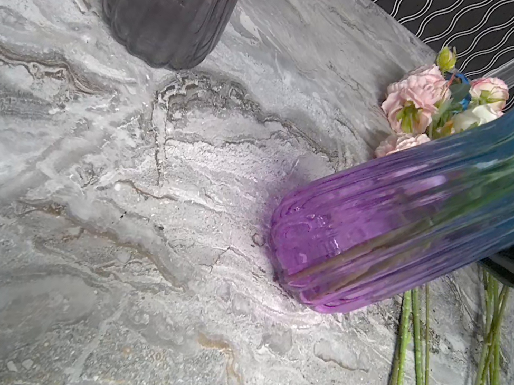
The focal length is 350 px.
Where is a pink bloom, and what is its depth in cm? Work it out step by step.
Pixel: (418, 92)
Edges: (388, 119), (447, 83)
Size in pixels = √((447 - 388)² + (119 - 83)²) = 69 px
Physical size ≈ 10.2 cm
Depth = focal length × physical size / size in pixels = 350 × 10.2 / 69 = 51.7 cm
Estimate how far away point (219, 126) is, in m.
0.323
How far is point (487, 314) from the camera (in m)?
0.457
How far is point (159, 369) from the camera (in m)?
0.224
